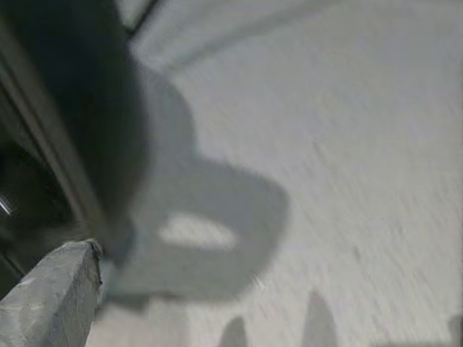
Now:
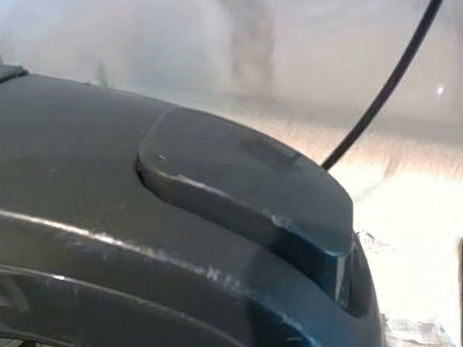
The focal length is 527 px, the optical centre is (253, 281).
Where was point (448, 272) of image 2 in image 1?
[449, 92]
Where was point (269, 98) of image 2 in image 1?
out of view
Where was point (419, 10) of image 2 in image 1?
out of view
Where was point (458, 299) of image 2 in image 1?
[461, 123]
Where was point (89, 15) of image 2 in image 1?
out of view
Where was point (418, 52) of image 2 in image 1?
out of view
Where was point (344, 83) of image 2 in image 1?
out of view
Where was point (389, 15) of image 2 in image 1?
out of view
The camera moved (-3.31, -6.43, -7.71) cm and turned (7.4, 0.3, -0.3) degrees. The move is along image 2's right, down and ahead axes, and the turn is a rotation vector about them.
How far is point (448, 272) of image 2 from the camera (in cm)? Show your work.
Match in image 1: (449, 92)
Lens distortion: small
Corrected for the turn = (449, 92) rotated by (-7.4, -0.3, 0.3) degrees = (440, 167)
Parallax in y = 167 − 272 = -105 px
Pixels from centre = 167 − 281 = -114 px
Depth = (focal length × move down − pixels from centre × move ahead) ÷ parallax = (527 × (-6.43) − (-114) × (-7.71)) ÷ (-105) = (-3388.61 − 878.94) ÷ (-105) = -4267.55 ÷ (-105) = 40.6 cm
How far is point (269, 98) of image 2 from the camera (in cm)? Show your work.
Match in image 1: out of view, so can't triangulate
Estimated depth ≈ 42.8 cm
